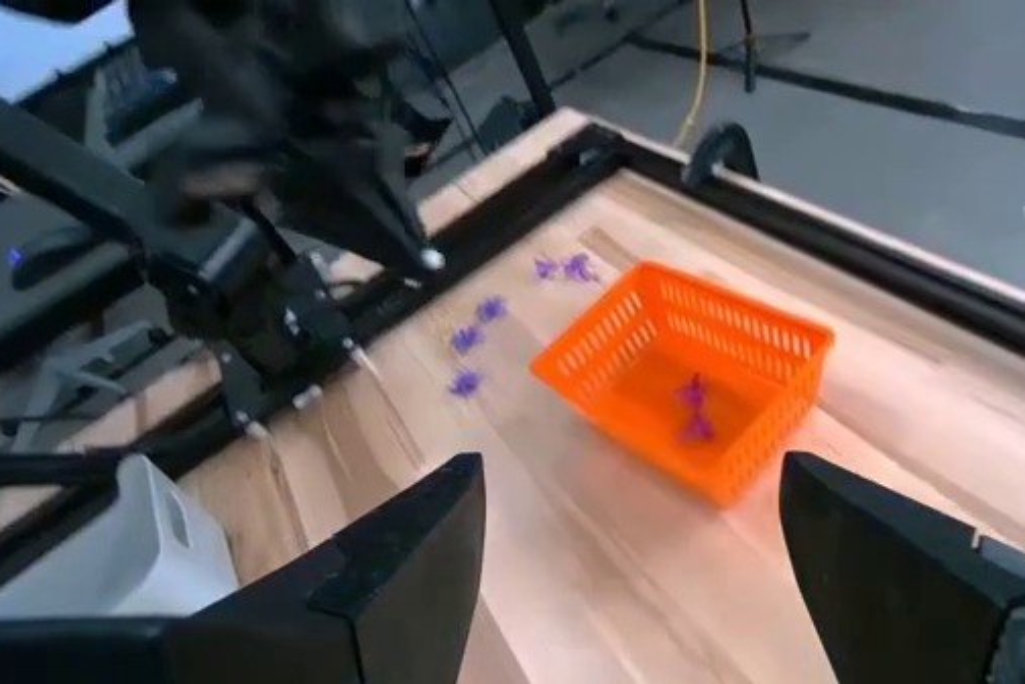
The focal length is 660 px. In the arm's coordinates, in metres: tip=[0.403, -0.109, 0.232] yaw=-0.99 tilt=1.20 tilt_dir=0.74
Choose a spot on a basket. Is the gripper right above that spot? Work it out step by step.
Basket: pixel (690, 404)
Going straight down, the gripper lands: below the image
Offset right in the image ~ -0.025 m
Offset up in the image ~ 0.223 m
Image right, in the arm's axes = (cos(yaw), sin(yaw)) = (cos(-0.99), sin(-0.99)) = (0.549, -0.836)
Image up, in the arm's axes = (-sin(yaw), cos(yaw)) = (0.836, 0.549)
Move = offset right * image right + offset up * image up = -0.025 * (0.549, -0.836) + 0.223 * (0.836, 0.549) = (0.173, 0.143) m
Goal = tip + move = (0.403, -0.109) + (0.173, 0.143) = (0.576, 0.034) m
Length of the move = sqrt(0.173**2 + 0.143**2) = 0.224 m
Lined up (within 0.02 m)? 0.224 >= 0.02, so no
